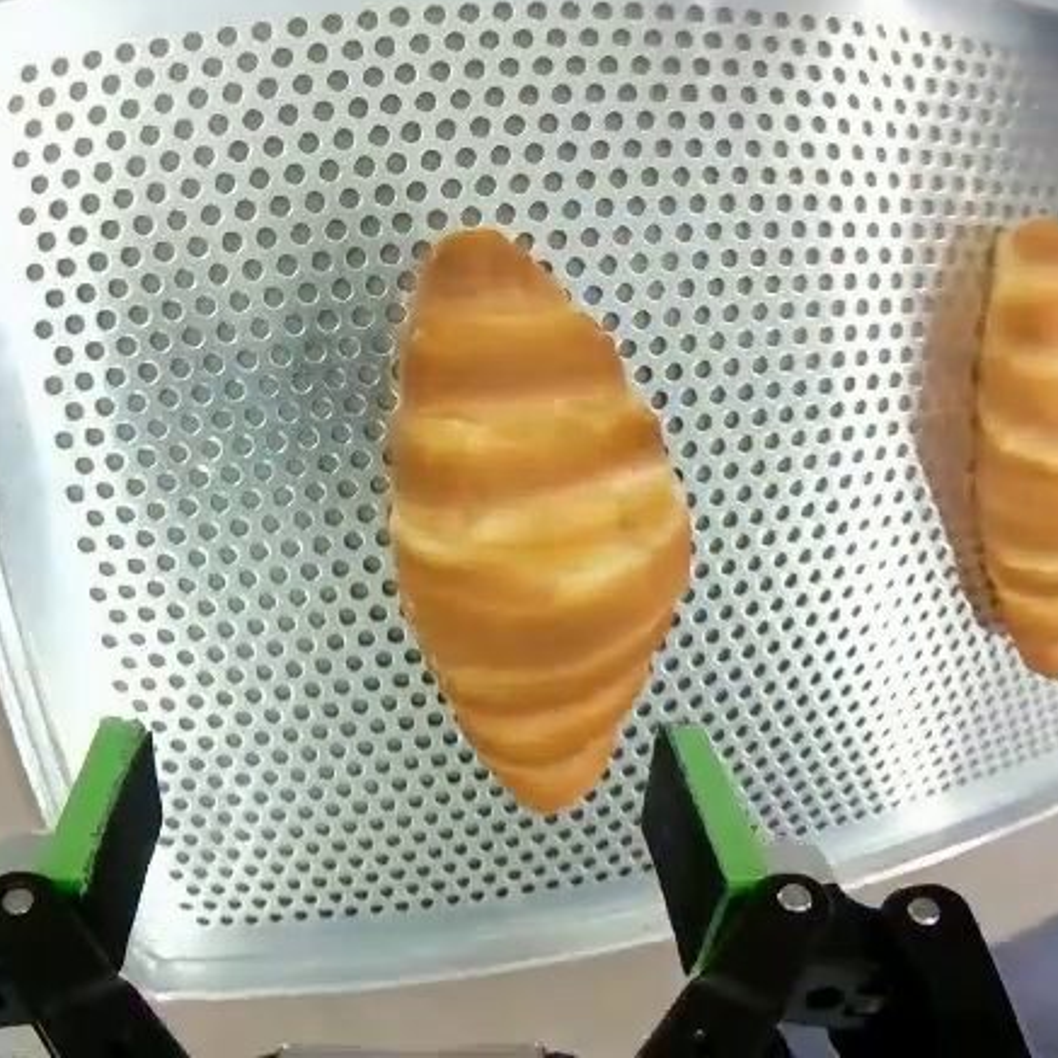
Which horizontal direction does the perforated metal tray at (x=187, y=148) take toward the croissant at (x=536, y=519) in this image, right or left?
right
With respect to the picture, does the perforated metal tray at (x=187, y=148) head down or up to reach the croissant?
down
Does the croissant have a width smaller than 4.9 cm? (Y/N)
N
